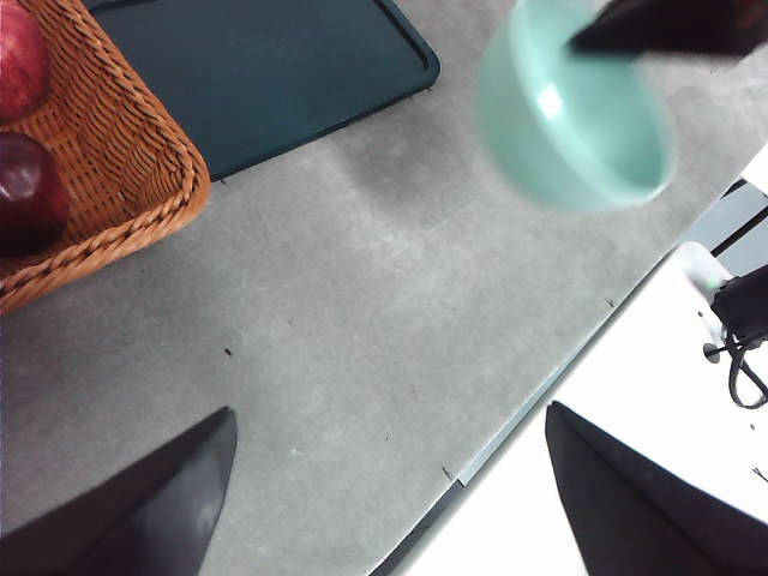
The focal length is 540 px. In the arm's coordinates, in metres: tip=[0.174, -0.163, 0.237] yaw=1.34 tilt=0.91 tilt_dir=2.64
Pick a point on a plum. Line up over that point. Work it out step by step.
Plum: at (30, 192)
Spot straight below the gripper: (267, 522)
Error right in the picture ≈ -0.141 m
Error up in the picture ≈ 0.140 m
Picture right, in the arm's axes = (cos(yaw), sin(yaw)) = (cos(1.34), sin(1.34)) = (0.229, 0.973)
Picture up, in the arm's axes = (-sin(yaw), cos(yaw)) = (-0.973, 0.229)
Move = error right · picture right + error up · picture up = -0.141 · (0.229, 0.973) + 0.140 · (-0.973, 0.229) = (-0.169, -0.105) m
New position = tip + move = (0.174, -0.163) + (-0.169, -0.105) = (0.005, -0.268) m
Distance to move = √((-0.169)² + (-0.105)²) = 0.199 m
Lined up already (within 0.02 m)? 0.199 ≥ 0.02, so no
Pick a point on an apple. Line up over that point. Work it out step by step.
Apple: at (18, 60)
Spot straight below the gripper: (267, 522)
Error right in the picture ≈ -0.164 m
Error up in the picture ≈ 0.210 m
Picture right, in the arm's axes = (cos(yaw), sin(yaw)) = (cos(1.34), sin(1.34)) = (0.229, 0.973)
Picture up, in the arm's axes = (-sin(yaw), cos(yaw)) = (-0.973, 0.229)
Move = error right · picture right + error up · picture up = -0.164 · (0.229, 0.973) + 0.210 · (-0.973, 0.229) = (-0.242, -0.111) m
New position = tip + move = (0.174, -0.163) + (-0.242, -0.111) = (-0.068, -0.274) m
Distance to move = √((-0.242)² + (-0.111)²) = 0.266 m
Lined up already (within 0.02 m)? 0.266 ≥ 0.02, so no
